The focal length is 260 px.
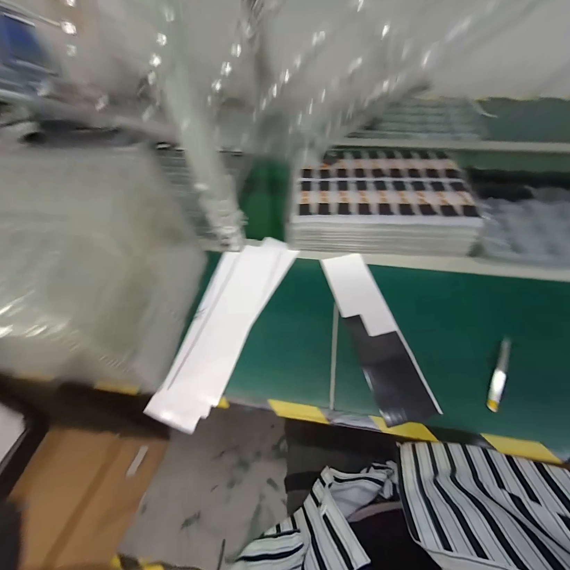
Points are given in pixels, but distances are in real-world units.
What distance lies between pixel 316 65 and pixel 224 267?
1.512 ft

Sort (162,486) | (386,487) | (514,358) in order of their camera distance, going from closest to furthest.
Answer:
(386,487)
(514,358)
(162,486)

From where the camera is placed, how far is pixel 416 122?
0.854 m

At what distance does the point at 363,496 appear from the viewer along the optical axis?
360 millimetres

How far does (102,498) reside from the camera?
725 millimetres

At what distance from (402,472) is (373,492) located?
0.223ft

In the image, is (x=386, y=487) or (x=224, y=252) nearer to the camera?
(x=386, y=487)

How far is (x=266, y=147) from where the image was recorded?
0.647 meters

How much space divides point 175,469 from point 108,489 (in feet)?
0.828

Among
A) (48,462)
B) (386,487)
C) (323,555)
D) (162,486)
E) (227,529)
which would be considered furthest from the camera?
(162,486)

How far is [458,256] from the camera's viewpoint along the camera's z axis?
0.549m

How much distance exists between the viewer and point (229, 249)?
0.556 m

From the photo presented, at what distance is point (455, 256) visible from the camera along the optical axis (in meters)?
0.552

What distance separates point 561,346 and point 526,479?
19.5 cm

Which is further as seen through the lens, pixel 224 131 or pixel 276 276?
pixel 224 131

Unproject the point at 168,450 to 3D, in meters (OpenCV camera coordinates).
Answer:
(-0.437, 0.622, 0.968)

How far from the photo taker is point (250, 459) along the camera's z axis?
98.5cm

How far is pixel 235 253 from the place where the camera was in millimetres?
557

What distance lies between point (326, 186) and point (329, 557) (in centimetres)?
55.2

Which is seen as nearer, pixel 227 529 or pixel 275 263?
pixel 275 263

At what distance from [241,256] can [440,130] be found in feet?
2.541

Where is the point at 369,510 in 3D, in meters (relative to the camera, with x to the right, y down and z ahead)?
(0.113, 0.300, 0.344)

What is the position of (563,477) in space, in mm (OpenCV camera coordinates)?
(242, 167, 224)
